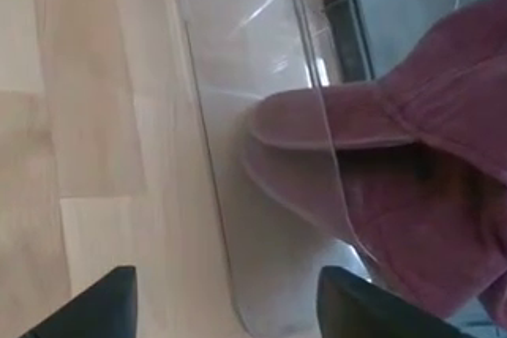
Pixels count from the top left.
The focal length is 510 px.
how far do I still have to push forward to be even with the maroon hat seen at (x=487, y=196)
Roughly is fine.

About 6 cm along the axis.

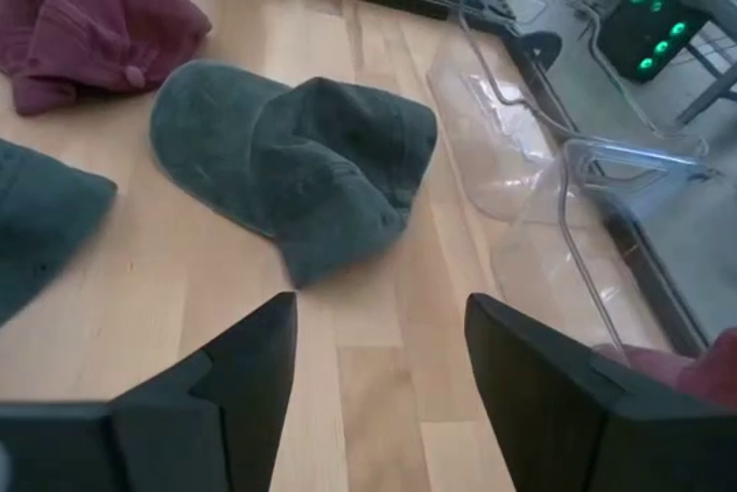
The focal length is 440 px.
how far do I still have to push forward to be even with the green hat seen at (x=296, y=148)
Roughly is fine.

About 22 cm along the axis.

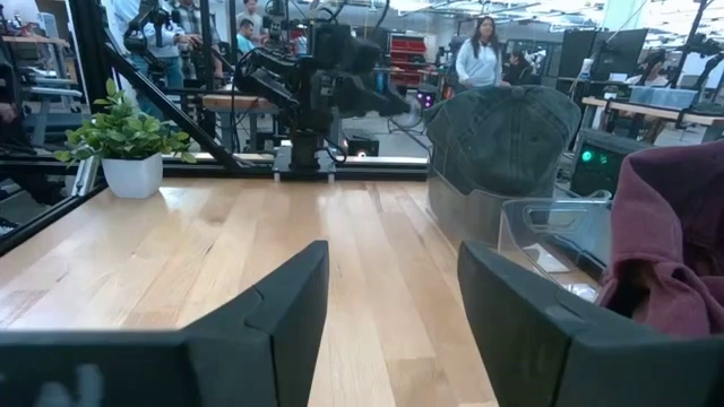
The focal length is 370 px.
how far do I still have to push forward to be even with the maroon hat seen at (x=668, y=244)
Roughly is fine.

About 9 cm along the axis.

